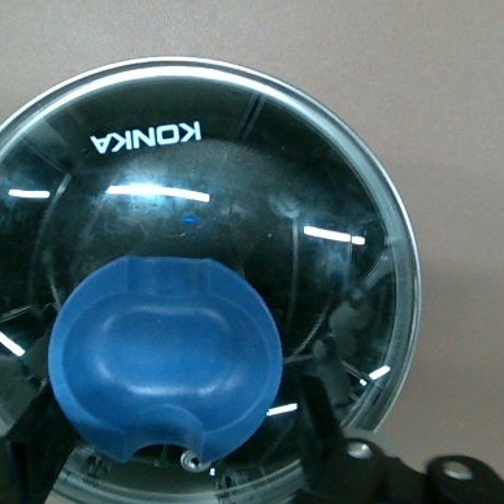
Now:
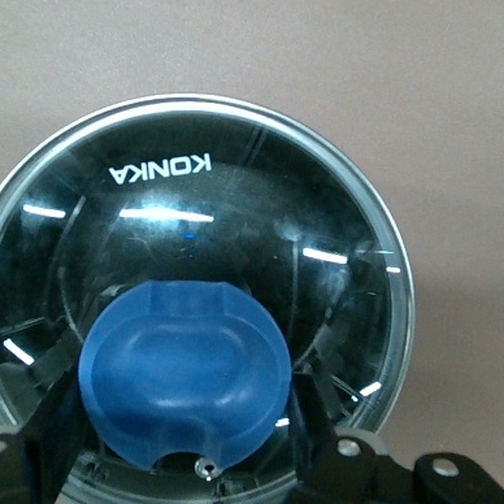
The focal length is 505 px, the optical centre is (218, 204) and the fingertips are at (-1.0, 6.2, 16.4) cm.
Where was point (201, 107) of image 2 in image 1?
[193, 72]
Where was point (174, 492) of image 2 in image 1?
[177, 486]
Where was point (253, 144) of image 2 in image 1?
[250, 114]
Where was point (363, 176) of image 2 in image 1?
[367, 149]
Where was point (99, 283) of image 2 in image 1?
[87, 269]
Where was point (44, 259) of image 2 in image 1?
[21, 234]
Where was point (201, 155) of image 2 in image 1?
[191, 123]
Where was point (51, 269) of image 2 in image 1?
[35, 252]
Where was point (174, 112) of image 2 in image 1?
[163, 77]
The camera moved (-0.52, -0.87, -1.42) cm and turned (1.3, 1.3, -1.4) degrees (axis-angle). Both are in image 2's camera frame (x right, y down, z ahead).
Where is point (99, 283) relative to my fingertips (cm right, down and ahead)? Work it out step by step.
In image 1: (87, 269)
Lens distortion: small
Without the rotation = (87, 269) rotated by (-1.3, -1.3, 1.4) degrees = (73, 278)
Shift in x = 73 - 99 = -26 px
Pixels from centre = 73 - 218 = -145 px
Depth = (focal length * move right - pixels from centre * move ahead) / shift = (505 * (-0.52) - (-145) * (-1.42)) / (-26) = (-262.6 - 205.9) / (-26) = -468.5 / (-26) = 18.0 cm
Right of the camera = (x - centre x) * depth / focal length = (99 - 218) * 18.0 / 505 = -4.2 cm
Down from the camera = (y - centre y) * depth / focal length = (283 - 204) * 18.0 / 505 = 2.8 cm
From the fingertips = (right, down, depth) - fingertips = (-4.2, 2.8, 18.0) - (-1.0, 6.2, 16.4) = (-3.2, -3.4, 1.6) cm
Would the fingertips close on that exact spot? no
